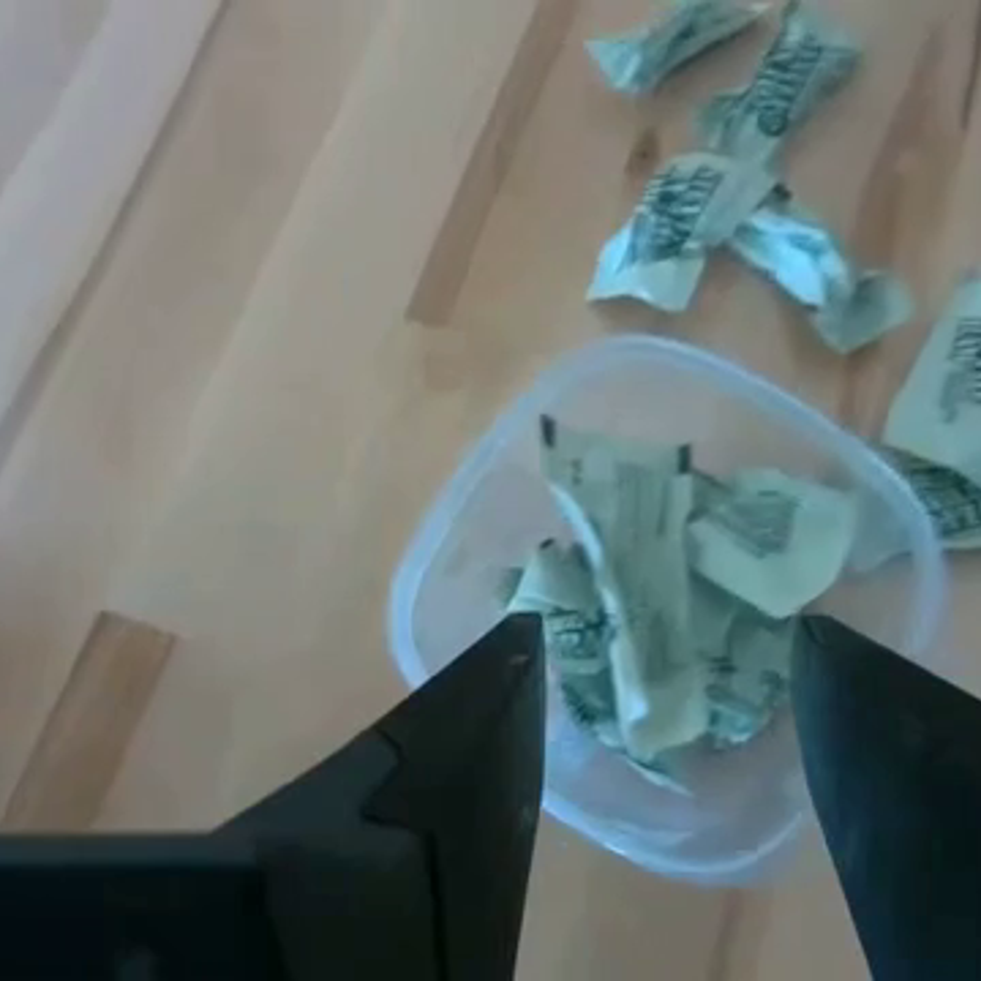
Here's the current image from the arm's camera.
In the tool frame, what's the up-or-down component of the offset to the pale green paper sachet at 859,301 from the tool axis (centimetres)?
up: 2.7cm

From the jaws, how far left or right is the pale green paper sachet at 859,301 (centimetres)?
right: 5.5cm

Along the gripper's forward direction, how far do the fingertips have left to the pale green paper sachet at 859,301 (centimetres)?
12.3cm

